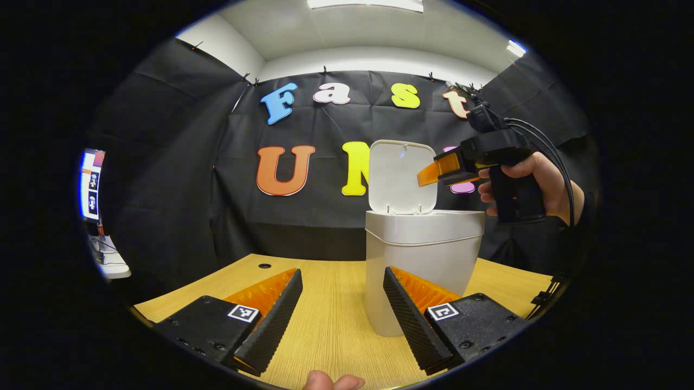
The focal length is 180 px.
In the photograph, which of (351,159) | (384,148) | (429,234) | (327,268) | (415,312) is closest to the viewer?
(415,312)

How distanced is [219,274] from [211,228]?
438 millimetres

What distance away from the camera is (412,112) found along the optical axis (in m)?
0.855

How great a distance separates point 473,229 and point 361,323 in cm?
29.3

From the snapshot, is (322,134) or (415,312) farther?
(322,134)

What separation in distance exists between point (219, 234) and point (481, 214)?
1.011 m

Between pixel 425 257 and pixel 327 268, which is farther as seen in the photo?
pixel 327 268

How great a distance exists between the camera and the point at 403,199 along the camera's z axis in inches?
15.23

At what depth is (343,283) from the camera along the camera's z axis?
47.9cm

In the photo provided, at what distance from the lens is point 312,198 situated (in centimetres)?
77.2

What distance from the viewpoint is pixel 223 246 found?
0.721 m

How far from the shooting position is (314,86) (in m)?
0.869

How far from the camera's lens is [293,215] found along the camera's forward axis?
757 mm

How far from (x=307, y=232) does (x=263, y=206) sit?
0.251m

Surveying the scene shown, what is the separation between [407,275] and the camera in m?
0.125

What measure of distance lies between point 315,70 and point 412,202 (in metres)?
1.217

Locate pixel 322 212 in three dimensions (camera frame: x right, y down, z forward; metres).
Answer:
(-0.096, 0.069, 0.762)

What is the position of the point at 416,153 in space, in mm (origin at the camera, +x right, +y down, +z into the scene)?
(172, -124, 379)

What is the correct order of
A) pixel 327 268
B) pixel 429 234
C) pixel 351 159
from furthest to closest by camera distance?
1. pixel 351 159
2. pixel 327 268
3. pixel 429 234

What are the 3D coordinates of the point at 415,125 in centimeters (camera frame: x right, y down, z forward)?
(40.2, -47.3, 84.9)

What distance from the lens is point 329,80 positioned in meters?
0.869

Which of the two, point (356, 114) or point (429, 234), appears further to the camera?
point (356, 114)

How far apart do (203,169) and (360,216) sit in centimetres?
85.1
